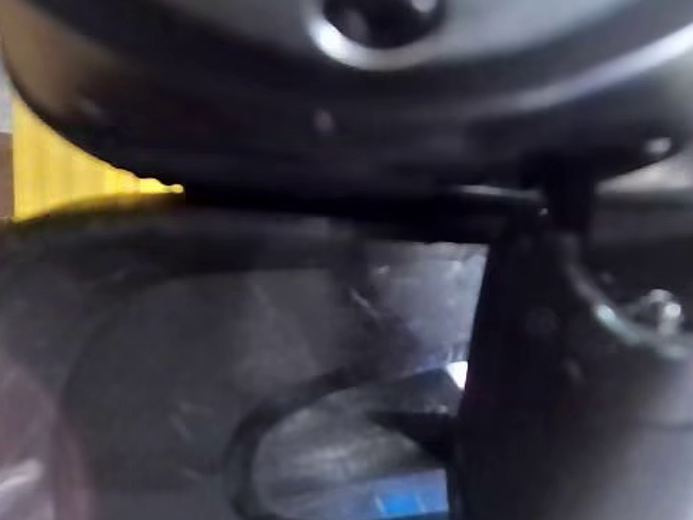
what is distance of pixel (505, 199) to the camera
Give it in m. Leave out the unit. 0.064
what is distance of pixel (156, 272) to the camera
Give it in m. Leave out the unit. 0.078
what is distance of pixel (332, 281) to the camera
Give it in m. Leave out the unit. 0.078
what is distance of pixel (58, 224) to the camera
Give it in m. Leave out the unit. 0.077
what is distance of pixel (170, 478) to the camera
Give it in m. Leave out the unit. 0.080
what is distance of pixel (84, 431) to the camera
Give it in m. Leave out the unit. 0.081
